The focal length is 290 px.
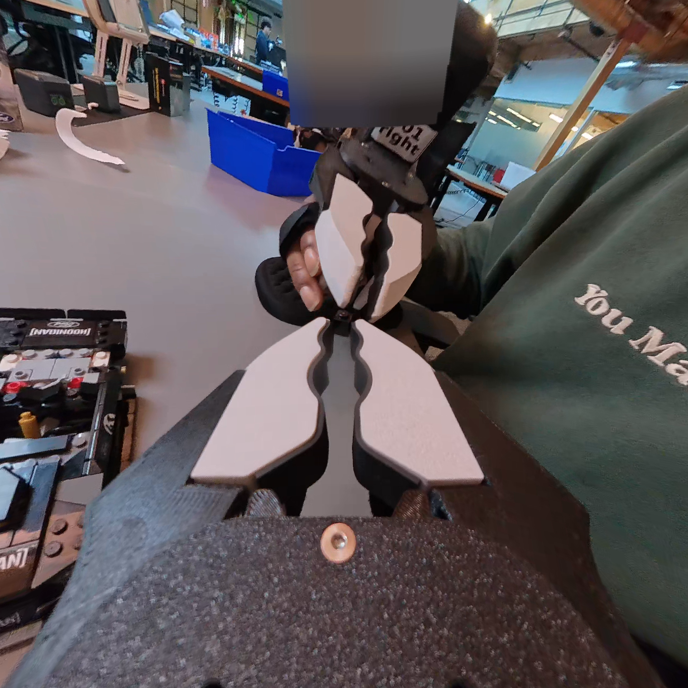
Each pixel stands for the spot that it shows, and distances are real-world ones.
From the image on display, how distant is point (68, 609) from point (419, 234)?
20.7 cm

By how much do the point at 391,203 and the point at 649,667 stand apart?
0.215 metres

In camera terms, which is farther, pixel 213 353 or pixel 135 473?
pixel 213 353

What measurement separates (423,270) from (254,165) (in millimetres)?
462

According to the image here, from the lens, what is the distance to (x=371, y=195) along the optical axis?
0.652 feet

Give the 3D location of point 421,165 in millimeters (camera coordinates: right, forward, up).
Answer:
(272, 1016, 627)

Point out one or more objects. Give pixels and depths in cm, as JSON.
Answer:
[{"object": "partly built black Lego car", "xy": [56, 391], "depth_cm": 15.5}, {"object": "grey table", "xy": [167, 242], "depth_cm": 34.9}]

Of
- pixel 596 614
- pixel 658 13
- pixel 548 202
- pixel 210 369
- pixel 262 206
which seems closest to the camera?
pixel 596 614

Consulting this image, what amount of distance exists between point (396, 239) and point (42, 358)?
0.223 meters

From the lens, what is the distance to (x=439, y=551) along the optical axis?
4.8 centimetres

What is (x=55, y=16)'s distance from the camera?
85.19 inches

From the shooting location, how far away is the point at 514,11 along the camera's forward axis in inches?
187.74

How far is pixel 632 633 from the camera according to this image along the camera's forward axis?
0.150 meters

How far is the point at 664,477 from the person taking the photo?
0.487ft

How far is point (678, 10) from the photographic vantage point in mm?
3680

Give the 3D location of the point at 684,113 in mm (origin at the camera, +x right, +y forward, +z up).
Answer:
(253, 215, 171)

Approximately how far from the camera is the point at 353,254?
0.484 feet

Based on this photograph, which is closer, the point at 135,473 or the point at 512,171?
the point at 135,473
